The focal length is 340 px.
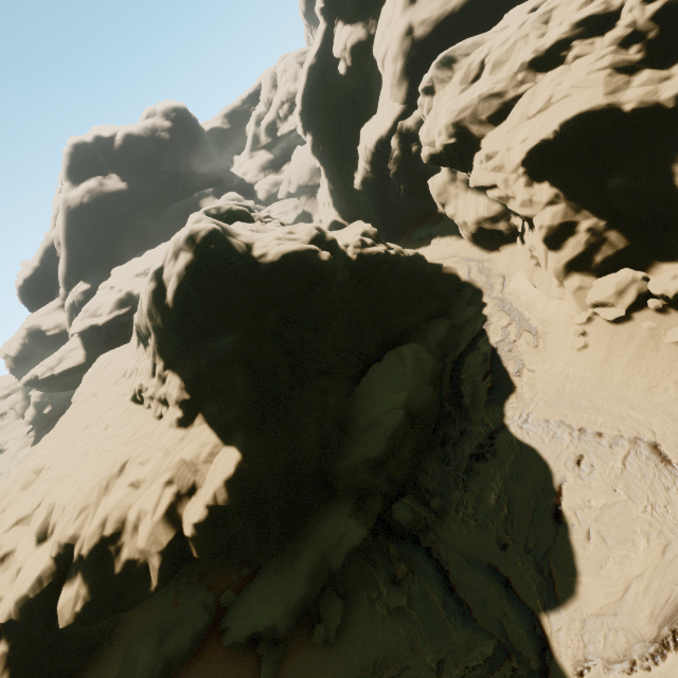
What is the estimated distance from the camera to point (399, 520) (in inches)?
426

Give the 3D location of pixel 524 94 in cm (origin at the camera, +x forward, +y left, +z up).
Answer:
(1489, -817, 1073)

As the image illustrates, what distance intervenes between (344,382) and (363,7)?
35.2 metres

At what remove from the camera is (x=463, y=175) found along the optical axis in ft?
73.3

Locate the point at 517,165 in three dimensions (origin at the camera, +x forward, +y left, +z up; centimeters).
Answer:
(1409, -742, 720)

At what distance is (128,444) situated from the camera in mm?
12281

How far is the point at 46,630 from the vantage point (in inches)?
449

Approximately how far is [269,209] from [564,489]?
213 ft

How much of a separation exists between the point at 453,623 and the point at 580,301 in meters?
11.4

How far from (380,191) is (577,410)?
29.6 m

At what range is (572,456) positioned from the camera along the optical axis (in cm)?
1002

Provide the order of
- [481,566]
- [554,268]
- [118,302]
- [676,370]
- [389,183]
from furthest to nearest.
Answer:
[118,302] → [389,183] → [554,268] → [676,370] → [481,566]

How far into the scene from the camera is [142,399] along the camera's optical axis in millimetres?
14922

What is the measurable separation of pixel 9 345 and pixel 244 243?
312ft

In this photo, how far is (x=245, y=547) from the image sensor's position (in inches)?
393

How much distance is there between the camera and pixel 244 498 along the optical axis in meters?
9.92

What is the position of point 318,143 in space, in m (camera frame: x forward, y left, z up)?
(38.44, 2.34, 22.16)

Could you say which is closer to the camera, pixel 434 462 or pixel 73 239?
pixel 434 462

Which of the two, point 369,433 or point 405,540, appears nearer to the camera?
point 405,540

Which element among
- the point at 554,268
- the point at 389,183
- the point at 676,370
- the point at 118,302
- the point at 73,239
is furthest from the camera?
the point at 73,239

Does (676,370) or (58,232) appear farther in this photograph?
(58,232)

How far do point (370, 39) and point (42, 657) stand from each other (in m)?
43.5

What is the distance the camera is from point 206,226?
35.9ft
